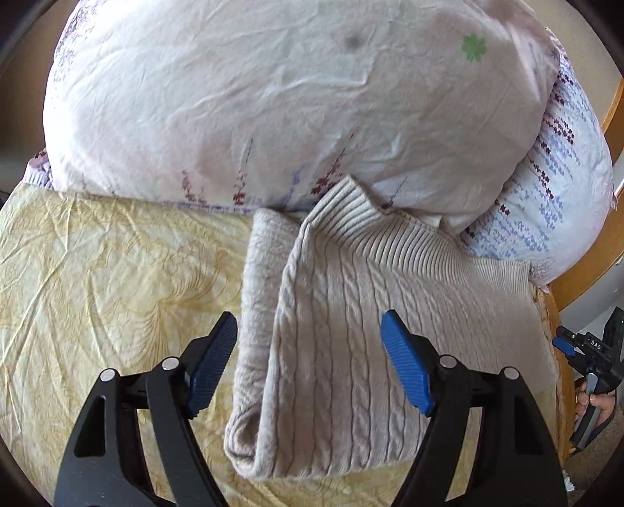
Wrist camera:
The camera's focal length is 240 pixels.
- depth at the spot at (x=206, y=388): 6.9 centimetres
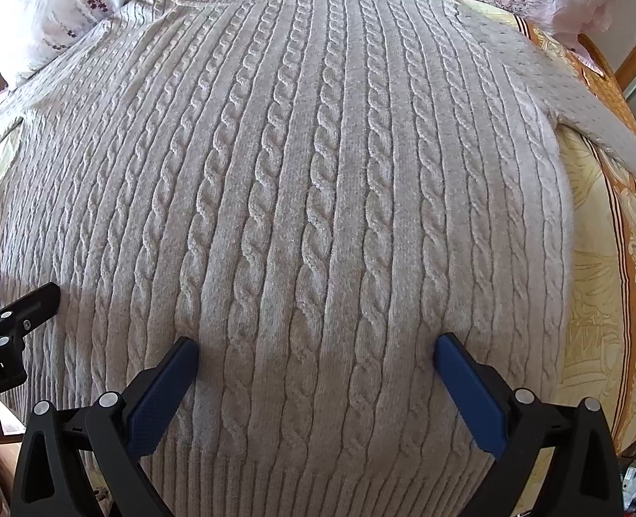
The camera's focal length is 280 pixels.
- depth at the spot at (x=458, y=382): 8.2 centimetres
